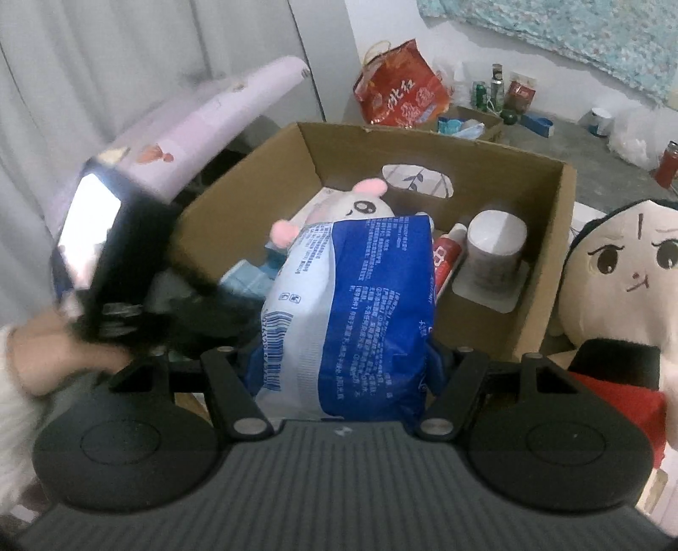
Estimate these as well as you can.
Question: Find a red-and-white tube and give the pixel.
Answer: (445, 259)

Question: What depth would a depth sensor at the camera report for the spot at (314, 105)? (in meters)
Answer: 1.252

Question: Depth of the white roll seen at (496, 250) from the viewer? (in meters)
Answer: 0.224

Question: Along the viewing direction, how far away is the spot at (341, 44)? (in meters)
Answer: 0.929

